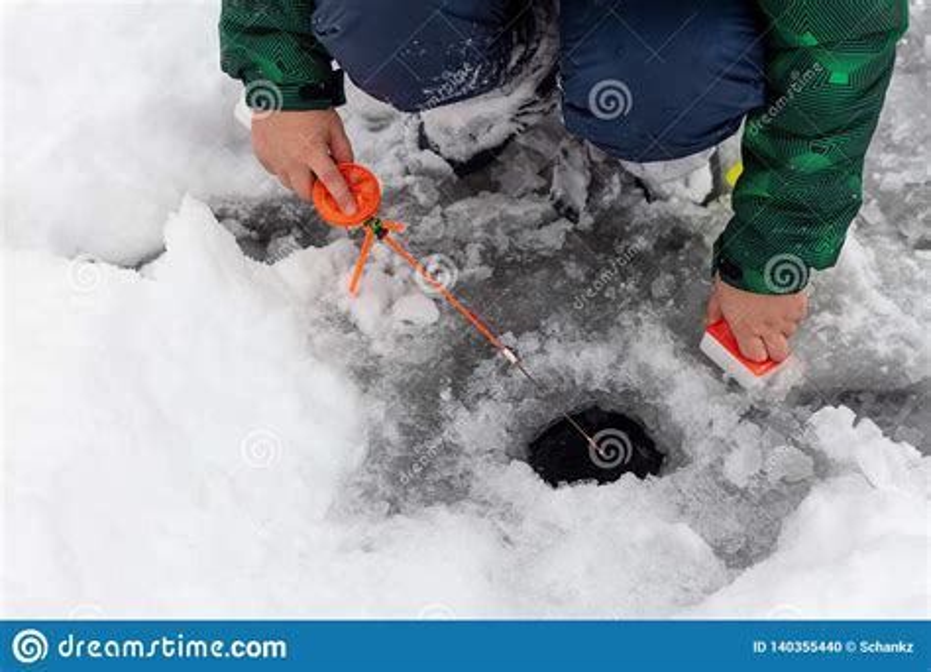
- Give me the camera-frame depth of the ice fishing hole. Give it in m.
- 1.50m
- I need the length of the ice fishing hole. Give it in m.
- 0.12m
